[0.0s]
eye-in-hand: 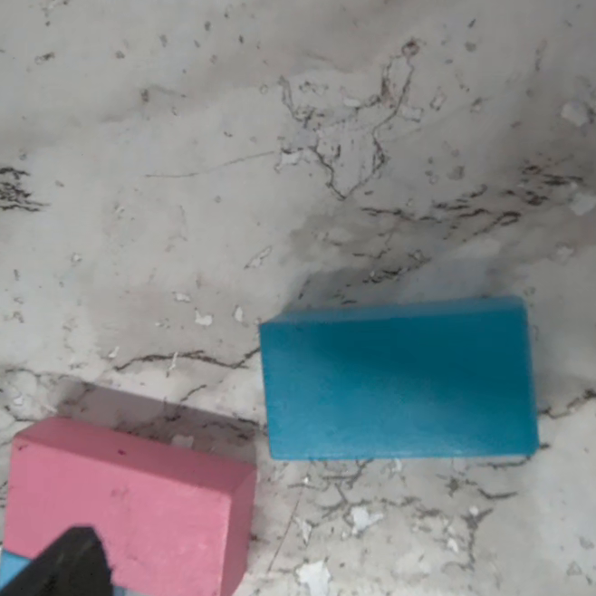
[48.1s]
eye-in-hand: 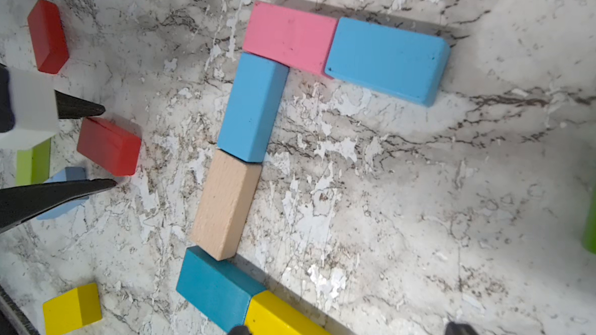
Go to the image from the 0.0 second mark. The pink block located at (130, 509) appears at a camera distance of 5.7 inches.
